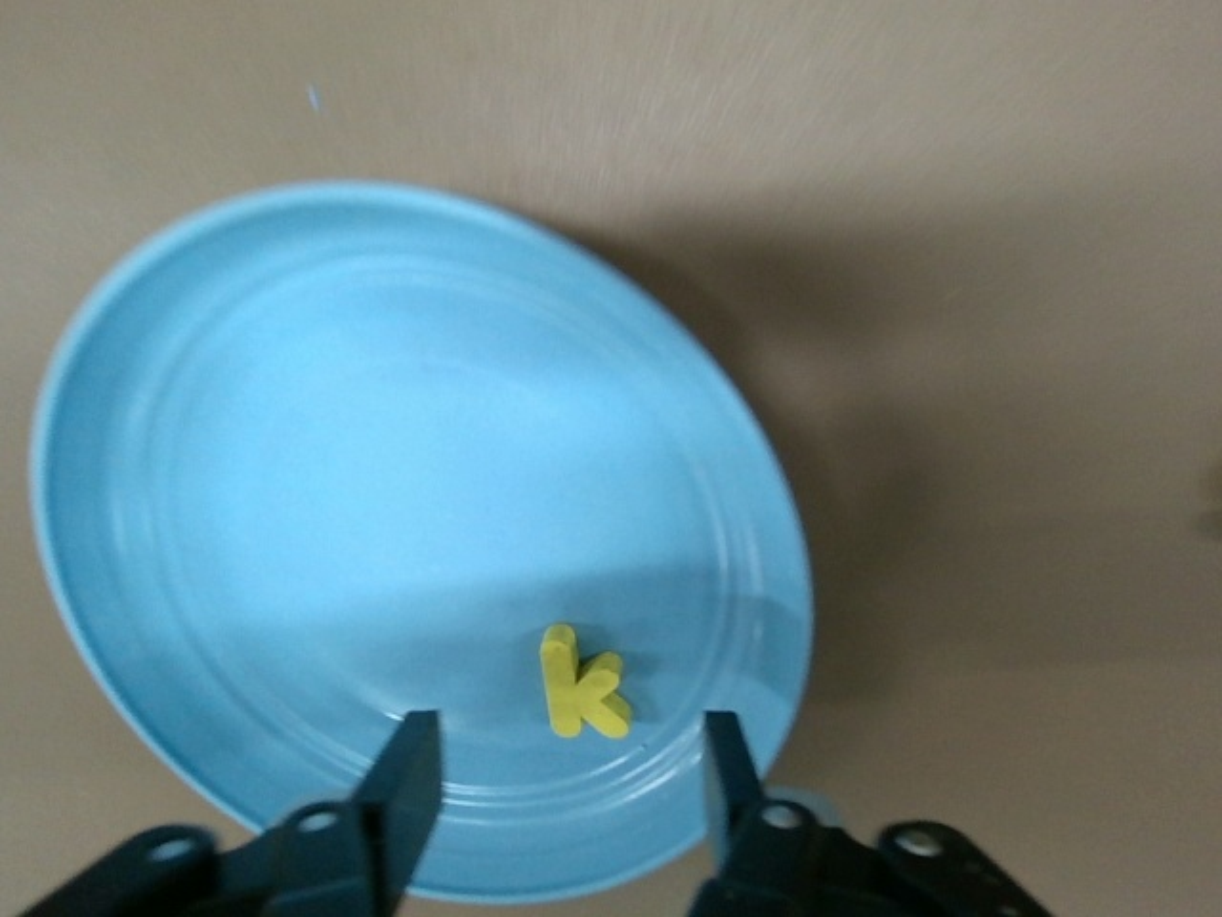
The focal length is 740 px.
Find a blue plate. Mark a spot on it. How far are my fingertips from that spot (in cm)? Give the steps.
Where the fingertips would meet: at (570, 746), depth ≈ 16.4 cm
Blue plate: at (287, 480), depth ≈ 19.3 cm
Forward = object depth − fingertip depth = 19.3 − 16.4 = 2.9 cm
Right of the fingertips ≈ -7.6 cm
Down from the fingertips ≈ -5.9 cm
Distance = √(forward² + right² + down²) = √(2.9² + (-7.6)² + (-5.9)²) = 10.0 cm
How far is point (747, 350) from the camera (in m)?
0.17
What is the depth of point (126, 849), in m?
0.10
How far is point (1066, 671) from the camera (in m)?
0.19
